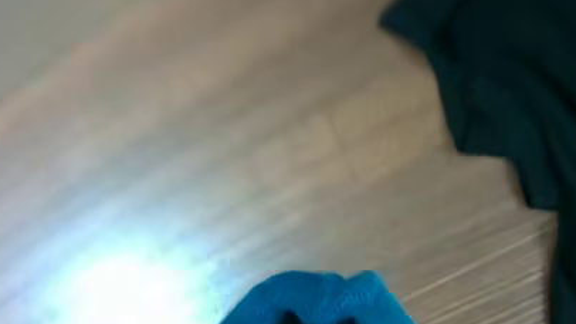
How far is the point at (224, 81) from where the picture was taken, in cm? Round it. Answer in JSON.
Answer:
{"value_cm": 57}
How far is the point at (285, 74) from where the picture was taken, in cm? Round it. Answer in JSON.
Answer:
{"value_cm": 55}
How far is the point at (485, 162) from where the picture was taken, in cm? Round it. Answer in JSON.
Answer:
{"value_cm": 45}
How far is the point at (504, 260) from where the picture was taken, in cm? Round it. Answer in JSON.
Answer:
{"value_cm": 43}
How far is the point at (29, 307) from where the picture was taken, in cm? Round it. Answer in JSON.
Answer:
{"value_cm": 63}
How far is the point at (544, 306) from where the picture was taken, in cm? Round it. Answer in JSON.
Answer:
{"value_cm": 41}
